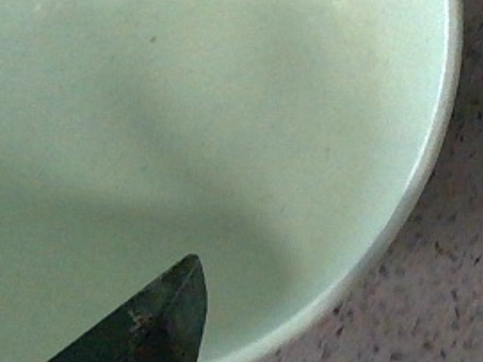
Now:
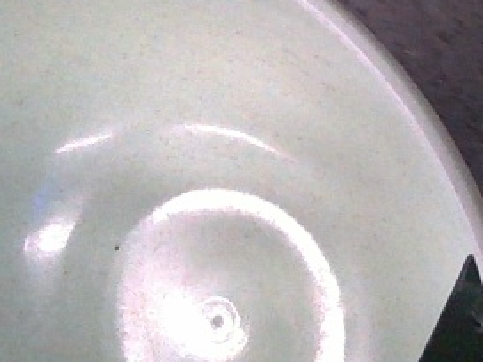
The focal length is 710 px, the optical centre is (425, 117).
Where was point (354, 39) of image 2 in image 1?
moved
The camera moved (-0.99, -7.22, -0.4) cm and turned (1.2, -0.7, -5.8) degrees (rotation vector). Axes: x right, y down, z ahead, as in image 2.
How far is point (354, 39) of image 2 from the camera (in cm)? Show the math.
Same point in image 1: it moved, so can't triangulate
Depth by eye ~ 8.1 cm
